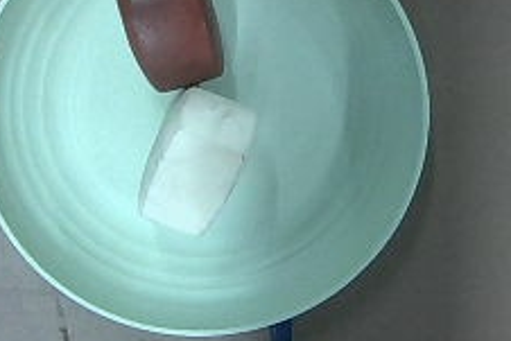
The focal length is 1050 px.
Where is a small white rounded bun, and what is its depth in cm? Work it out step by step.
Pixel: (195, 161)
Edges: (172, 228), (221, 97)
Apparent span = √((221 - 172)² + (228 - 97)²) = 140 px
Actual span ≈ 6.0 cm
Depth = focal length × actual span / apparent span = 1050 × 6.0 / 140 = 45.0 cm
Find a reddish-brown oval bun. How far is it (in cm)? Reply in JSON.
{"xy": [170, 12], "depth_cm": 43.2}
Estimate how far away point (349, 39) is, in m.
0.470
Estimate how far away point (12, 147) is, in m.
0.470
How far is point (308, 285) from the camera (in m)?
0.477
